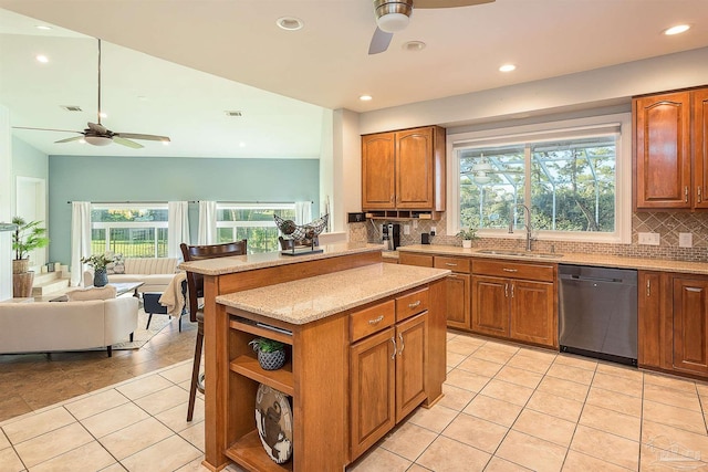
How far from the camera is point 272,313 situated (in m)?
1.70

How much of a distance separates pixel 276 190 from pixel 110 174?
3656mm

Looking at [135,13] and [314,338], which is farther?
[135,13]

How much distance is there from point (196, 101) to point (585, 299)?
5.95 meters

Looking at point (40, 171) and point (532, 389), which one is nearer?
point (532, 389)

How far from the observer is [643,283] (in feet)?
10.3

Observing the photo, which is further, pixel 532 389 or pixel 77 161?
pixel 77 161

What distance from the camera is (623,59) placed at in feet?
10.6

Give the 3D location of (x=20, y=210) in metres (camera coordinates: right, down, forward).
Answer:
(-6.80, -0.52, 7.84)

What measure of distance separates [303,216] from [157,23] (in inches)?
252

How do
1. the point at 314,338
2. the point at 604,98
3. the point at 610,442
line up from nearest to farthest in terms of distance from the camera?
the point at 314,338
the point at 610,442
the point at 604,98

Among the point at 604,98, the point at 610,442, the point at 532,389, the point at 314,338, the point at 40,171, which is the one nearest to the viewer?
the point at 314,338

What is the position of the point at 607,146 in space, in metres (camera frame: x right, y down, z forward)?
(2.52, -0.89, 3.82)

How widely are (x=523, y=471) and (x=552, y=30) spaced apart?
280 centimetres

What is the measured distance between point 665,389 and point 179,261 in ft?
24.3

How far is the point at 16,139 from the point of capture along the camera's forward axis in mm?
7539

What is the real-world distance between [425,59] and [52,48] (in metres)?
4.71

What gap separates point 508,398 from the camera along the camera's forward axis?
109 inches

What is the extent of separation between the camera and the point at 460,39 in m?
2.82

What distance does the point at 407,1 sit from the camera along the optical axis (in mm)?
1853

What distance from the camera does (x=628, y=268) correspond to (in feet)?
10.4

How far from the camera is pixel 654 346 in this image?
312 cm

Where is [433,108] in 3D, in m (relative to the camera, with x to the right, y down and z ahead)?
(0.91, -1.47, 4.43)
